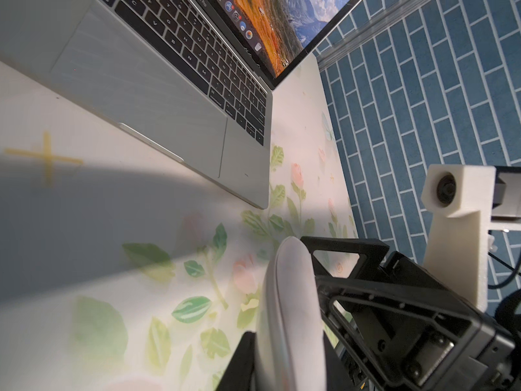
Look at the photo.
TCP correction for the laptop seen at x=176, y=68 (cm; positive means left and down): (+10.8, -10.7)
TCP to the laptop seen at x=176, y=68 along tool axis (cm): 19.6
